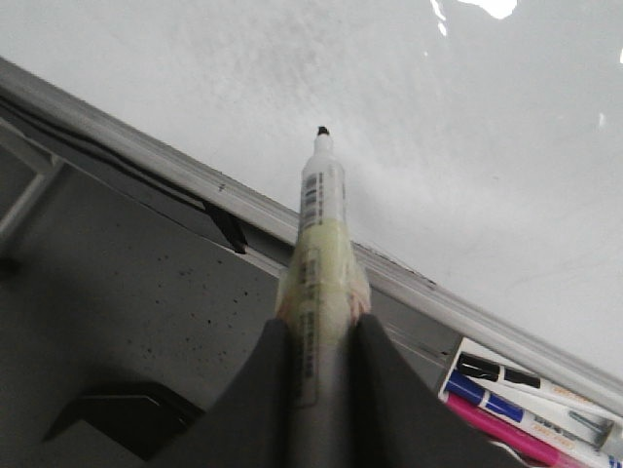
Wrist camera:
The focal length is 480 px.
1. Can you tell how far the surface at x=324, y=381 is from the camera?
~3.8 inches
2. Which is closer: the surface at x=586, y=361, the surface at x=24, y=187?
the surface at x=586, y=361
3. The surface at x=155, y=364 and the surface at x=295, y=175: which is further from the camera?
the surface at x=155, y=364
